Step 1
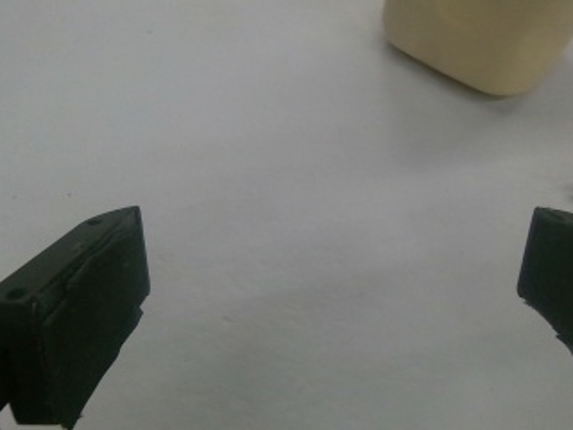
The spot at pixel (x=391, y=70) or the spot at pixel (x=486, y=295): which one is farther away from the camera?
The spot at pixel (x=391, y=70).
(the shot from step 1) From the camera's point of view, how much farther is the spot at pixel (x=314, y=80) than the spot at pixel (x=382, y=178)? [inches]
~1.2 inches.
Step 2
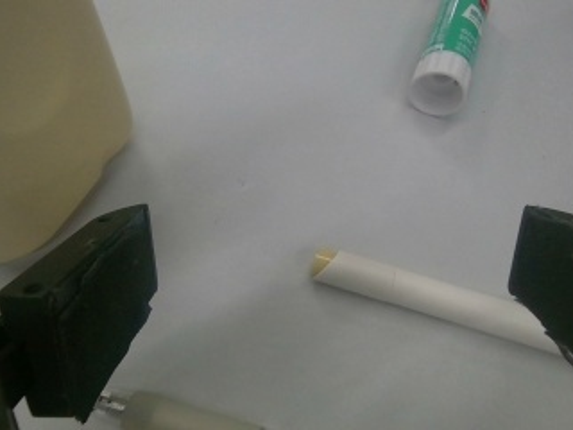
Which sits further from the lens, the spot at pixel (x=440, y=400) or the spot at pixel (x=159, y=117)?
The spot at pixel (x=159, y=117).
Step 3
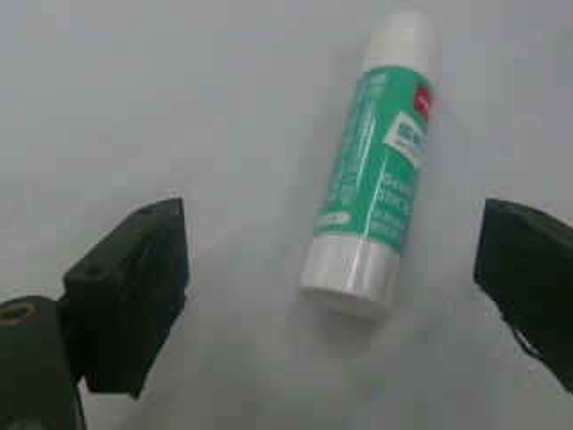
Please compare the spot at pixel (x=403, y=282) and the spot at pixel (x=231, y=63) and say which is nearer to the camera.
The spot at pixel (x=403, y=282).
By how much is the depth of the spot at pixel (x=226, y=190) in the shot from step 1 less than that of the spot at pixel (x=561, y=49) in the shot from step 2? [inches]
2.4 inches.
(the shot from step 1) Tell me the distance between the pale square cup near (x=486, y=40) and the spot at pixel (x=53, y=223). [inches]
~7.4 inches.
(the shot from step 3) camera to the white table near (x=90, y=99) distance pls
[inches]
~5.5 inches.
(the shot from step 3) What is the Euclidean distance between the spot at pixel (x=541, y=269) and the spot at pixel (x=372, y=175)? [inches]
~1.8 inches.
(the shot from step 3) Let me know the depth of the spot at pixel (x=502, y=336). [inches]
~4.4 inches.
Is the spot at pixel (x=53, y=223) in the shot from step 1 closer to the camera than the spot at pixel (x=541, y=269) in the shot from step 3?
No.
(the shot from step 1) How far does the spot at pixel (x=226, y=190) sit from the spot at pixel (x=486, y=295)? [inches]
~4.1 inches.
